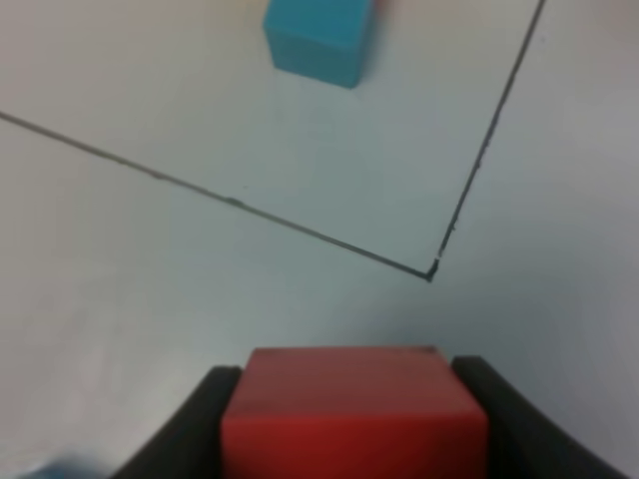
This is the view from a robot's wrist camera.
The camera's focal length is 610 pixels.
From the lens, the red cube at x=351, y=400 is about 10.5 centimeters away.
From the lens, the spot at pixel x=603, y=406 is about 9.4 centimeters away.
From the lens, the spot at pixel x=551, y=246 is about 26.6 centimeters away.
From the lens, the spot at pixel x=522, y=97 is about 28.2 centimeters away.
